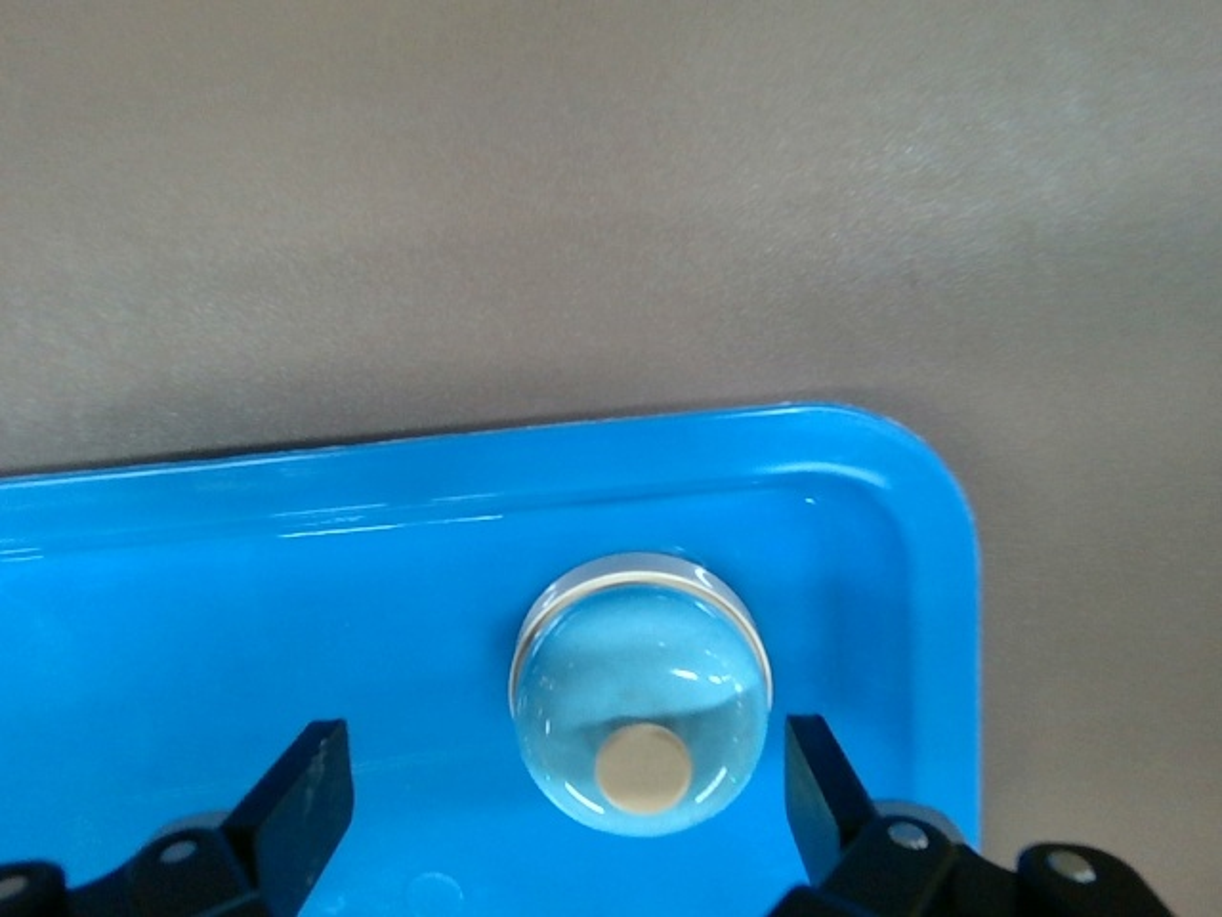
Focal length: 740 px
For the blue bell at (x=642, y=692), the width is 60 mm.
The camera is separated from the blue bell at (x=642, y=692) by 153 mm.
